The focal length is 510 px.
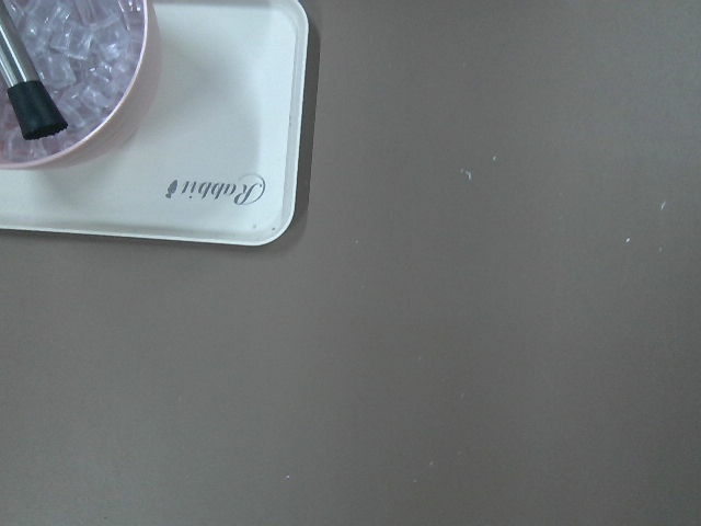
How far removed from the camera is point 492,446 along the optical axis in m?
0.429

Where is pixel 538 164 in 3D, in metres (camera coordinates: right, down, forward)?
(0.160, -0.086, 0.436)

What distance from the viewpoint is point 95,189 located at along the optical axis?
0.450 meters

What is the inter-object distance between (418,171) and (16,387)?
403 mm

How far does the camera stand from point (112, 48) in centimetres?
42.3

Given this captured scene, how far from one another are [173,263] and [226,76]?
0.171 m

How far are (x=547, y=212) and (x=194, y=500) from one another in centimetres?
39.1

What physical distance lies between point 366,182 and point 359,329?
0.418 ft

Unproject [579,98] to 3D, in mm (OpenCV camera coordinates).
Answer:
(196, -144, 435)

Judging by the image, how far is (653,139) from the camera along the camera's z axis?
1.414ft

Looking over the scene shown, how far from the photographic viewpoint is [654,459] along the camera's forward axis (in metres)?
0.422

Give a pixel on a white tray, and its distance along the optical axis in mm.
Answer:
(219,164), 444 mm

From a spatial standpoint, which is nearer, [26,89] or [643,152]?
[26,89]

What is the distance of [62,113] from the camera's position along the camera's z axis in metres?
0.423

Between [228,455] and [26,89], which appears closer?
[26,89]

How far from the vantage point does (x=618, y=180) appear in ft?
1.416

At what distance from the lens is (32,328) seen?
0.453 meters
